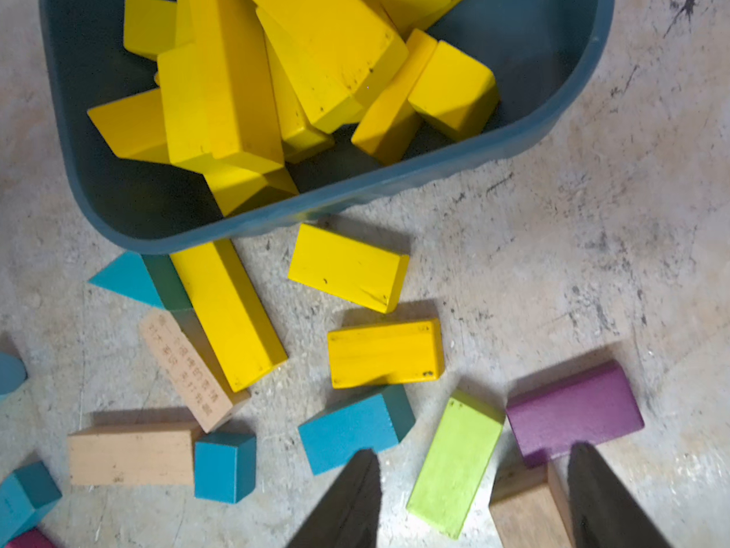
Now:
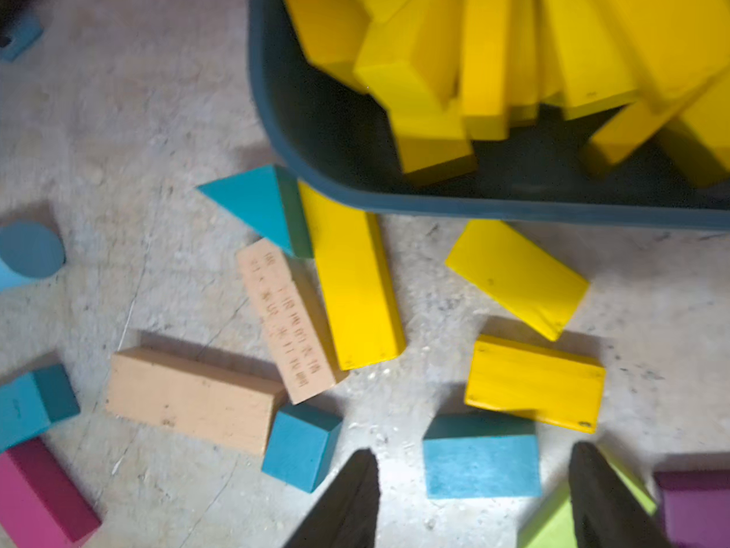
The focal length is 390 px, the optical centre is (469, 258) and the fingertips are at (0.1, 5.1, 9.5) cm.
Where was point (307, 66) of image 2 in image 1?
[123, 161]
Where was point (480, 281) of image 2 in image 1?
[317, 283]
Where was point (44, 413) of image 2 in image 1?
[29, 503]
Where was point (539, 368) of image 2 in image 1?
[379, 338]
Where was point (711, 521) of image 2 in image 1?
[551, 424]
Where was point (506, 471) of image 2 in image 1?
[367, 433]
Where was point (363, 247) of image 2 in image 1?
[227, 285]
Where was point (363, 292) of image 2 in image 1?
[235, 323]
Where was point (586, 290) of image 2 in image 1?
[408, 262]
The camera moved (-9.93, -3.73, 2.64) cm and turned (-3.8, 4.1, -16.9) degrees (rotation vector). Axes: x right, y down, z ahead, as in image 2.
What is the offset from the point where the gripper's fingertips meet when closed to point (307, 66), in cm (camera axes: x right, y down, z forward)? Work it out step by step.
Match in image 1: (123, 161)
Lens distortion: small
With the camera's turn undone = (123, 161) rotated by (3.8, -4.1, 16.9) degrees = (112, 14)
Parallax in x = 112 - 307 = -195 px
Pixels from centre = 112 - 469 = -357 px
Depth = (focal length × move right - pixels from centre × move ahead) / parallax = (390 × (-9.93) - (-357) × 2.64) / (-195) = (-3872.7 - (-942.48)) / (-195) = -2930.22 / (-195) = 15.0 cm
Right of the camera ≈ -6.2 cm
Down from the camera ≈ -6.9 cm
Offset = (right, down, depth) - fingertips = (-6.2, -6.9, 15.0) - (0.1, 5.1, 9.5) = (-6.3, -12.0, 5.5) cm
Between the fingers? no
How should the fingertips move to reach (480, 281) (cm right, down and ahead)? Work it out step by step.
Match in image 1: (317, 283)
Lens distortion: small
With the camera's turn undone = (317, 283) rotated by (3.8, -4.1, 16.9) degrees = (287, 207)
Parallax in x = 287 - 480 = -193 px
Pixels from centre = 287 - 469 = -182 px
Depth = (focal length × move right - pixels from centre × move ahead) / parallax = (390 × (-9.93) - (-182) × 2.64) / (-193) = (-3872.7 - (-480.48)) / (-193) = -3392.22 / (-193) = 17.6 cm
Right of the camera = (x - centre x) × depth / focal length = (480 - 469) × 17.6 / 390 = 0.5 cm
Down from the camera = (y - centre y) × depth / focal length = (281 - 258) × 17.6 / 390 = 1.0 cm
Offset = (right, down, depth) - fingertips = (0.5, 1.0, 17.6) - (0.1, 5.1, 9.5) = (0.4, -4.1, 8.1) cm
Between the fingers? no
